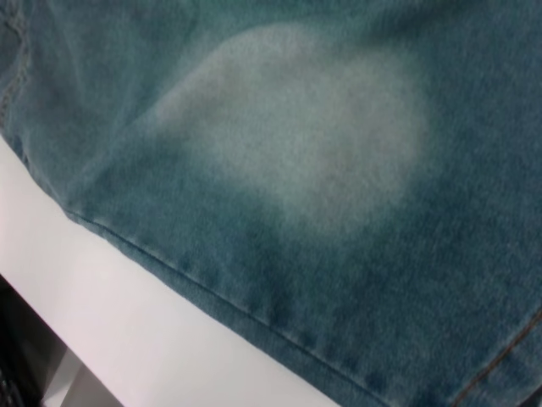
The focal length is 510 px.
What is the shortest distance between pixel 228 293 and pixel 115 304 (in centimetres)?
9.2

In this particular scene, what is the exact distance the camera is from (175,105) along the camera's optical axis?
31.1 centimetres

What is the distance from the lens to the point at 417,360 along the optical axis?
0.211 meters

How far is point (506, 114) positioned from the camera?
20.9 cm

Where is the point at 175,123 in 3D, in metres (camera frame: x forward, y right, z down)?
(0.309, -0.061, -0.049)

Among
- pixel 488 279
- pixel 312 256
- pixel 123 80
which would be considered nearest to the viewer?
pixel 488 279

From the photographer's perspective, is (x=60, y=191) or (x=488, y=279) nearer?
(x=488, y=279)

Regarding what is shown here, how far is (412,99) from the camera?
233 mm

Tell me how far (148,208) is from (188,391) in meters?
0.108

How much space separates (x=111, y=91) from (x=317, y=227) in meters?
0.189

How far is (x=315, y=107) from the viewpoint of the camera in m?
0.260

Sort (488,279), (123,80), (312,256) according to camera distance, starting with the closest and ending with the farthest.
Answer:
(488,279) < (312,256) < (123,80)

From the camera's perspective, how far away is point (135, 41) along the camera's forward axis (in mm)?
344

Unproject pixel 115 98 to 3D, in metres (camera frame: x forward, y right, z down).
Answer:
(0.346, -0.108, -0.071)

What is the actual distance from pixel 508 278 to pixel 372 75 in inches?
4.35

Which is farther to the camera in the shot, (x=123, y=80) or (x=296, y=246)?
(x=123, y=80)

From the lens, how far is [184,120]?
30.6 cm

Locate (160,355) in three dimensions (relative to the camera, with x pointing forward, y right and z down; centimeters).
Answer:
(29.2, -6.6, 8.6)

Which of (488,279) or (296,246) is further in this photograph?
(296,246)

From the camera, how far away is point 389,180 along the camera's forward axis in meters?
0.233

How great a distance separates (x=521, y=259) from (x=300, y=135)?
11.8 centimetres

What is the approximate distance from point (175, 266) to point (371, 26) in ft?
0.537

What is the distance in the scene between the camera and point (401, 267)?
0.734ft
